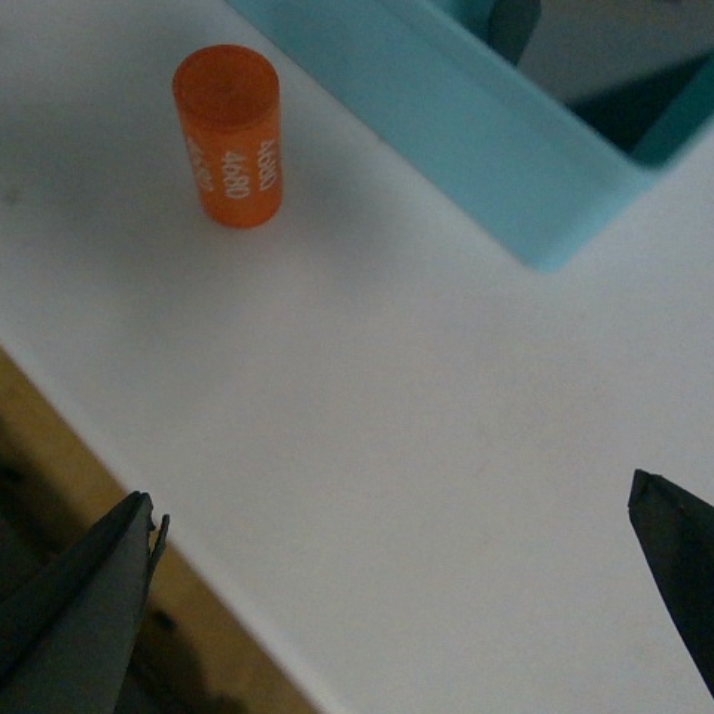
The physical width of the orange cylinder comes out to 41 mm.
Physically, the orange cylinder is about 86 mm in length.
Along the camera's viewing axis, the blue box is 273 mm out.
